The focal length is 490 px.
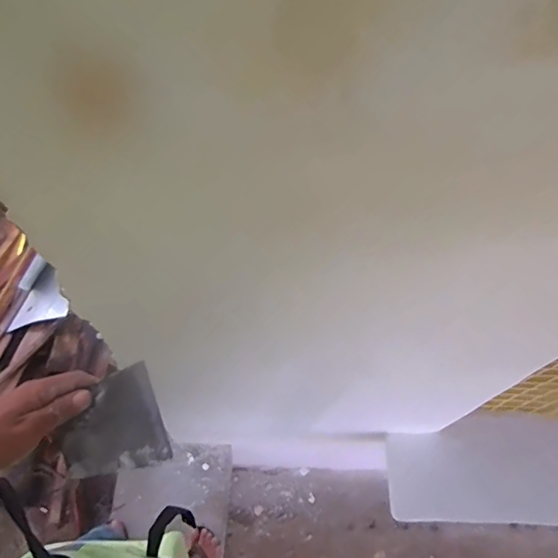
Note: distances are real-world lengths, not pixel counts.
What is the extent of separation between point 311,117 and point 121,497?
1.258 meters

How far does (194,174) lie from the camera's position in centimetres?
56.7

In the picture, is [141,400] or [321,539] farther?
[321,539]

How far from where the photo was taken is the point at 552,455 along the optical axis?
1221 mm

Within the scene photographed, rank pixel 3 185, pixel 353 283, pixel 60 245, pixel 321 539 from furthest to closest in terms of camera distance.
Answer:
pixel 321 539
pixel 353 283
pixel 60 245
pixel 3 185

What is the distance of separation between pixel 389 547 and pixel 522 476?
2.697ft

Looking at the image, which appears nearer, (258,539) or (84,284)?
(84,284)

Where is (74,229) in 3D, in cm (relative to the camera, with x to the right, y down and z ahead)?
(-22.1, -5.3, 53.3)

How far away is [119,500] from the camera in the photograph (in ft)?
4.549

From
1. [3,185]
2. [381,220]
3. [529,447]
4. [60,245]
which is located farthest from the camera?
[529,447]

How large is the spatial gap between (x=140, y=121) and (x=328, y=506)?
1708mm

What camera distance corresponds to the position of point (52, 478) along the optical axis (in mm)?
2145

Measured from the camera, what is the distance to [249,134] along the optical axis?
55.6 centimetres

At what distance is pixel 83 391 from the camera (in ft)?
1.569

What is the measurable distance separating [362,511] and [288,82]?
1.685m

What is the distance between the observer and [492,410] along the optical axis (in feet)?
4.158

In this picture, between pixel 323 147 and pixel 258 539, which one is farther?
pixel 258 539

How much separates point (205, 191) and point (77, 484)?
1.926 m

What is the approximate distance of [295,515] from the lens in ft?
6.073

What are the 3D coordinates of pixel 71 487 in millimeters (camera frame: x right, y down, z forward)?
(-883, 886, 2100)

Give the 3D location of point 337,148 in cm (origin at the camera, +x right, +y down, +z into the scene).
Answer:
(6.9, -15.4, 58.4)

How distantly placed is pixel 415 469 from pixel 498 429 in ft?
0.774

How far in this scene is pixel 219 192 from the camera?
59.4 centimetres
